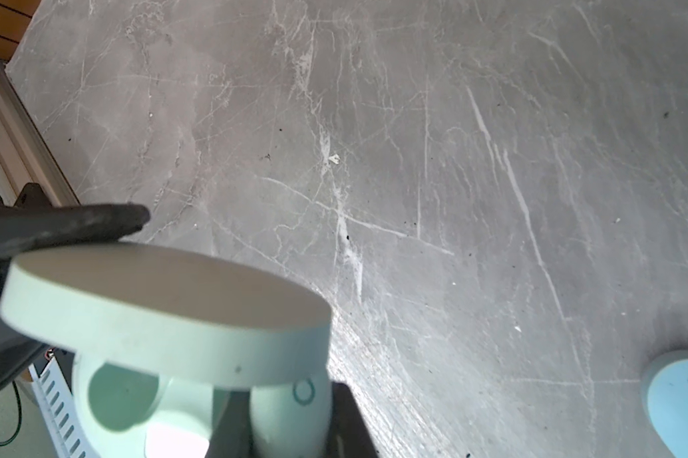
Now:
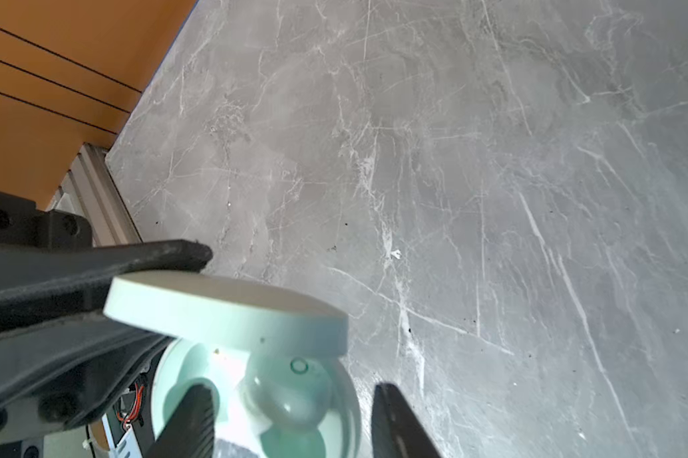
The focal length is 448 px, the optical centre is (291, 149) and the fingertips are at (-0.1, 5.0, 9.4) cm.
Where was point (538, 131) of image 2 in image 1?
[489, 17]
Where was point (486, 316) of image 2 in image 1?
[426, 217]
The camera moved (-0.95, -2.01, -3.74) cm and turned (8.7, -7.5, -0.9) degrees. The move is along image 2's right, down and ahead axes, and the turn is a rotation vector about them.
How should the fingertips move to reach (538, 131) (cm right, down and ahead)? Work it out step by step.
In image 1: (489, 17)
Lens distortion: small, but non-square pixels can throw off triangulation
Depth by eye ~ 28.7 cm
Right of the camera = (x - centre x) * depth / focal length = (538 - 291) * 28.7 / 448 = 15.8 cm
Down from the camera = (y - centre y) * depth / focal length = (131 - 149) * 28.7 / 448 = -1.2 cm
Offset = (right, down, depth) - fingertips = (15.8, -1.2, 28.7) - (-0.1, 5.0, 9.4) = (15.9, -6.2, 19.3) cm
Would the fingertips close on that exact spot? no
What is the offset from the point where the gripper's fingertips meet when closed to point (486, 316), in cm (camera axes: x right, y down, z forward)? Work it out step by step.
In image 1: (426, 217)
Lens distortion: small, but non-square pixels can throw off triangulation
Depth by eye ~ 27.9 cm
Right of the camera ~ 12.2 cm
Down from the camera ~ 9.7 cm
Offset = (right, down, depth) - fingertips = (12.2, 9.7, 27.9) - (-0.1, 5.0, 9.4) = (12.3, 4.7, 18.5) cm
Would the fingertips close on that exact spot? no
